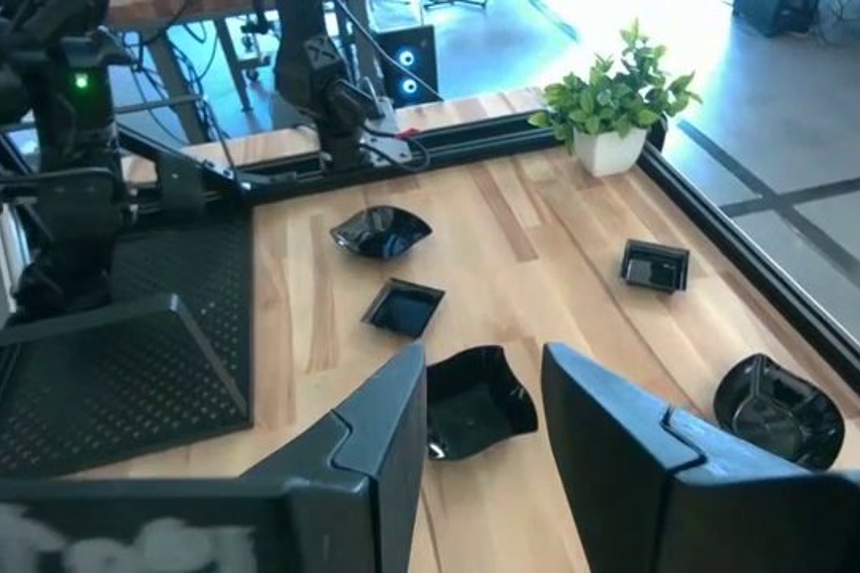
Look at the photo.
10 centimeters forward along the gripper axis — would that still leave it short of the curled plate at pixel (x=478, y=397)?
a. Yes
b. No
a
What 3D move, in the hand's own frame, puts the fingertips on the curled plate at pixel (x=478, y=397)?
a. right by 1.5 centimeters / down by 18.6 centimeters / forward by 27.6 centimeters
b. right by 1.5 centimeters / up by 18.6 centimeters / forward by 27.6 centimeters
a
